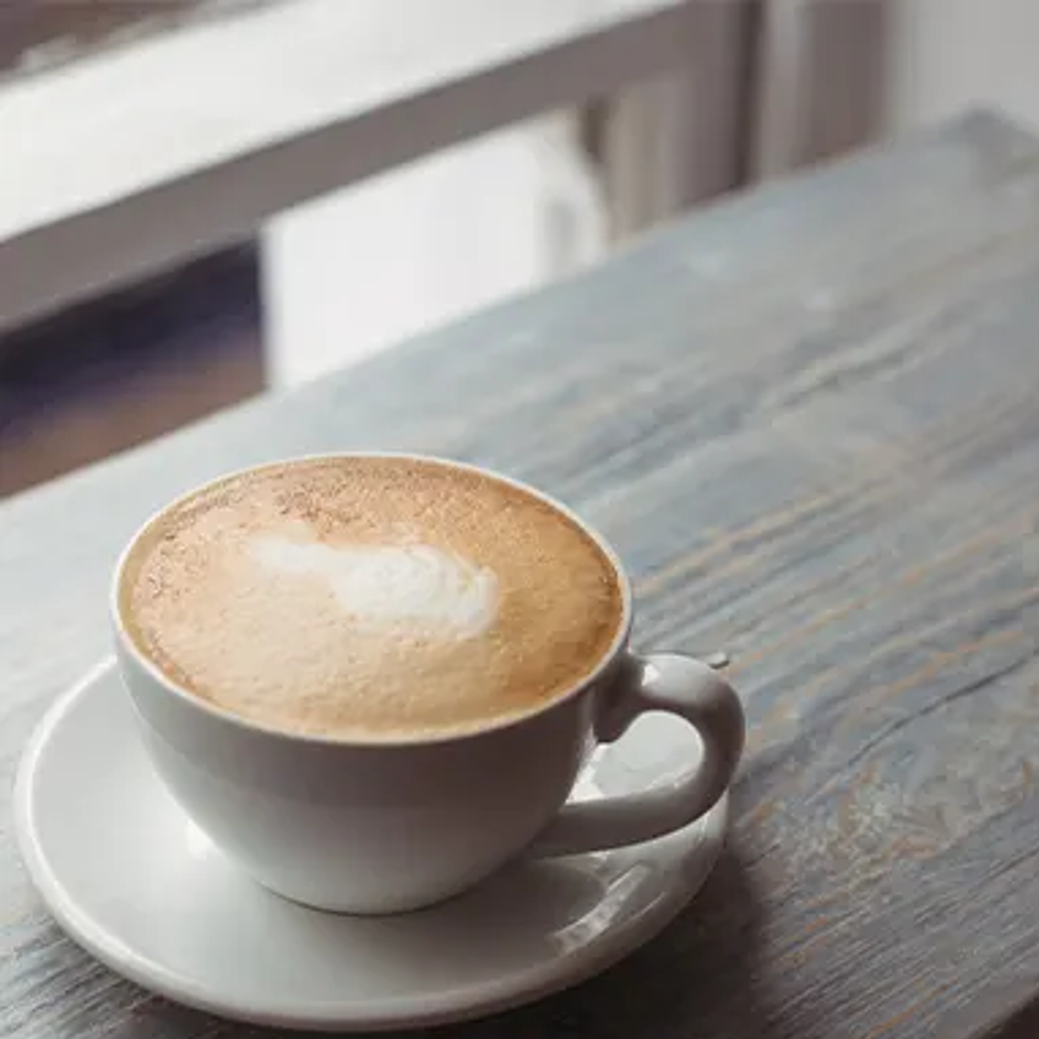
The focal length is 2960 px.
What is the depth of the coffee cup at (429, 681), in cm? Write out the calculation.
Opposite edges: (126, 681), (732, 685)
Real size: about 11.5 cm
Apparent size = sqrt((732 - 126)^2 + (685 - 681)^2) = 606 px
Depth = focal length * real size / apparent size = 2960 * 11.5 / 606 = 56.2 cm
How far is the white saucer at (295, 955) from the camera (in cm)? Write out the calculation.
Opposite edges: (13, 808), (709, 875)
Real size: about 13.6 cm
Apparent size = sqrt((709 - 13)^2 + (875 - 808)^2) = 699 px
Depth = focal length * real size / apparent size = 2960 * 13.6 / 699 = 57.6 cm
